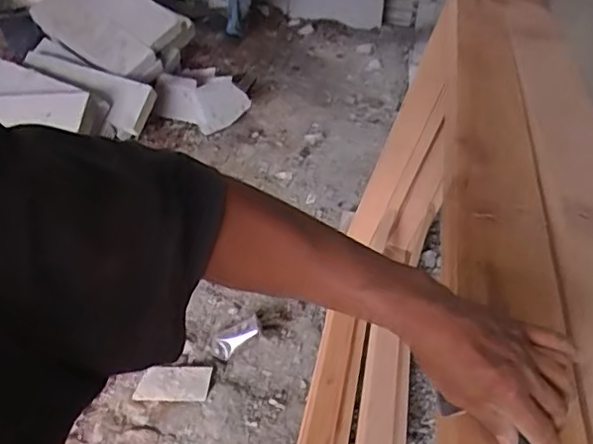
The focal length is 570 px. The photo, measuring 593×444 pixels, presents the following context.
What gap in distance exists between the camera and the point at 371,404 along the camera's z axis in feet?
4.684

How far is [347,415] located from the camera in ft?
4.377

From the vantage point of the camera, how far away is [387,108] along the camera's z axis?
2733 mm

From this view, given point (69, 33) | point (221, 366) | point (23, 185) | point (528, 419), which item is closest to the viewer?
point (23, 185)

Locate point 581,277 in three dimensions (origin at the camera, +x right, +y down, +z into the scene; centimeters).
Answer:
(28.3, 5.5, 56.7)

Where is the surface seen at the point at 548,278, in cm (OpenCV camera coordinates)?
(25.6, 5.8, 58.0)

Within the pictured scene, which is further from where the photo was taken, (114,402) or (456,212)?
(114,402)

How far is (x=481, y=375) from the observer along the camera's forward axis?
39.5cm

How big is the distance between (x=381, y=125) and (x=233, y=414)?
152.2 centimetres

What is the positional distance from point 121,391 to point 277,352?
433mm

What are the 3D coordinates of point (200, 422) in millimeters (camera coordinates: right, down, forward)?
(-245, 514, 1461)

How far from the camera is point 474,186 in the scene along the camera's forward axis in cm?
72.8

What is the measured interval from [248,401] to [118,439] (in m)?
0.333

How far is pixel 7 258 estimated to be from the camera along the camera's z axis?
0.246 metres

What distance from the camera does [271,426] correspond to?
56.25 inches

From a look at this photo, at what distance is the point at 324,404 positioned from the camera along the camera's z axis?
1.350m

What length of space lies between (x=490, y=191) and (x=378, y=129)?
1830mm

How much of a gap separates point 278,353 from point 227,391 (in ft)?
0.606

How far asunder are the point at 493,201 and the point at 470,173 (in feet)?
0.148

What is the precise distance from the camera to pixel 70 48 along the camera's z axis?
102.11 inches

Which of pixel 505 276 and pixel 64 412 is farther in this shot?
pixel 505 276

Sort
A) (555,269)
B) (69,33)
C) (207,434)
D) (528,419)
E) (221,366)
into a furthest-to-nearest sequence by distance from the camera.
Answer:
(69,33) → (221,366) → (207,434) → (555,269) → (528,419)

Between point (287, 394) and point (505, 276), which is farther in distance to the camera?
point (287, 394)
